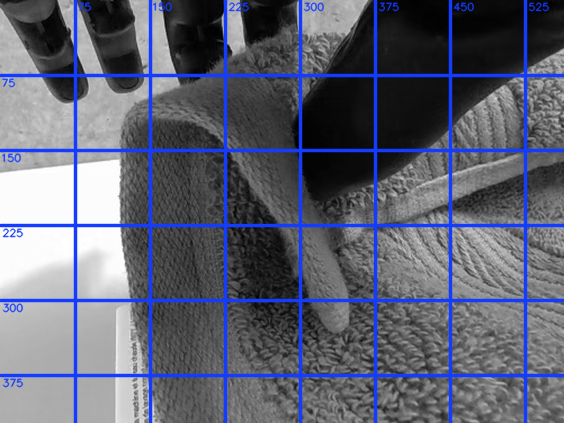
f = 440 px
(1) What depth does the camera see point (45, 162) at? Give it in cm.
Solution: 46.8 centimeters
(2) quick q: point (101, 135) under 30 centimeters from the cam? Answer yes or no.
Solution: No
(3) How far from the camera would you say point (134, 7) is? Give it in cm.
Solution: 46.4 centimeters
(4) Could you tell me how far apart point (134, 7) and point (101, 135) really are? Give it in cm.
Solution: 14.3 centimeters
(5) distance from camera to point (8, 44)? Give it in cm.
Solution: 42.7 centimeters
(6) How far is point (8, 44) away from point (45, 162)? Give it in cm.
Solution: 12.3 centimeters
